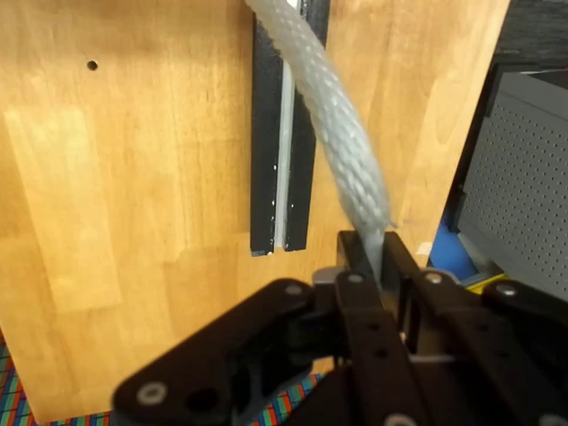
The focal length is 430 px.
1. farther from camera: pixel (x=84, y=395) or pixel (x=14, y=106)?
pixel (x=84, y=395)
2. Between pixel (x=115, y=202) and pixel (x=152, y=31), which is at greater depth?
pixel (x=115, y=202)
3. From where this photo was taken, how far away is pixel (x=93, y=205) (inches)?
19.5 inches
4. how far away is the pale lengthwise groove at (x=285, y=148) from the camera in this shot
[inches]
18.1 inches
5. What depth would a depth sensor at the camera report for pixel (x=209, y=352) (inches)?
3.7 inches
